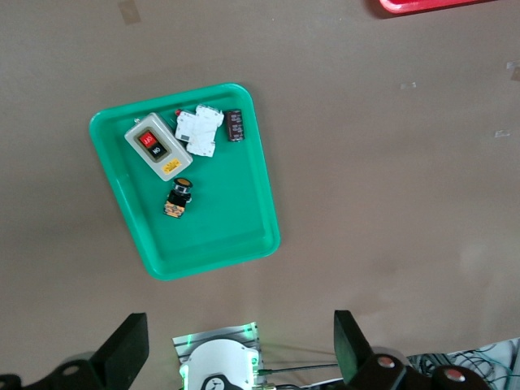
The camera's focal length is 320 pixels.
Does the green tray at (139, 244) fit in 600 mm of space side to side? yes
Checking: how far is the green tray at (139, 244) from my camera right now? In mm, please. 577
